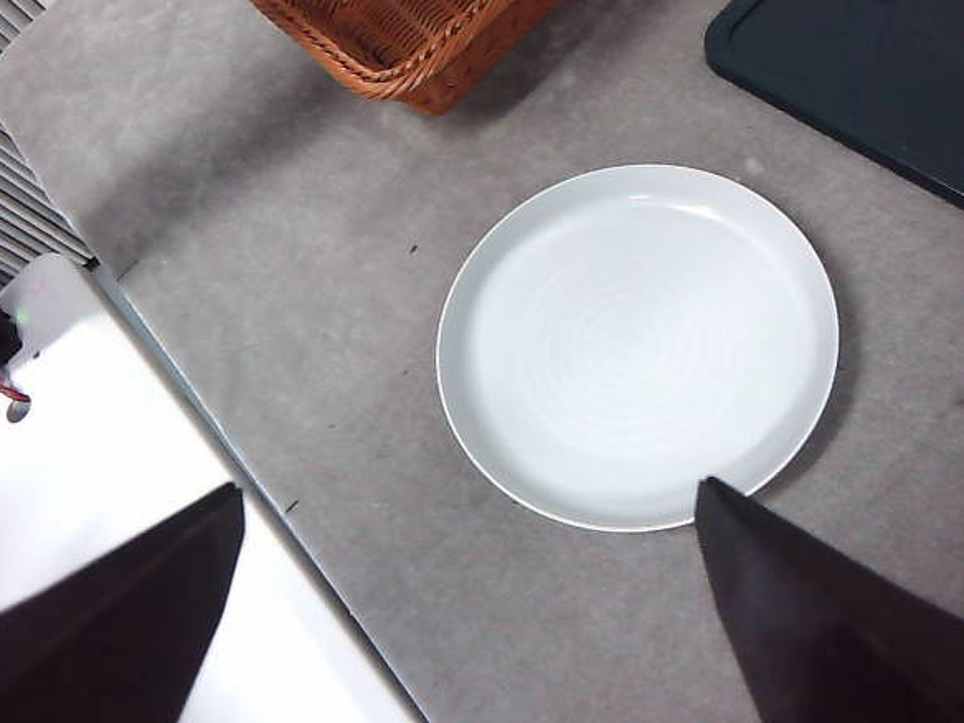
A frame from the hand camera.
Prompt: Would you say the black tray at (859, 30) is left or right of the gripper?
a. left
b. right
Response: b

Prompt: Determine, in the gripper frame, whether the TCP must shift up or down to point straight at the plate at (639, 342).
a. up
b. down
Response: b

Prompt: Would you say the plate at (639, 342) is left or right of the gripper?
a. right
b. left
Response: a

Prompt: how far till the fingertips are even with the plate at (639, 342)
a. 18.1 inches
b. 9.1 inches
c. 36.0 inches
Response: b

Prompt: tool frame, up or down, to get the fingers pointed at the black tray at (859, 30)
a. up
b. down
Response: a

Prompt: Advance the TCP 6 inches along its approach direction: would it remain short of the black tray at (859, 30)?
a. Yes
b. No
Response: a

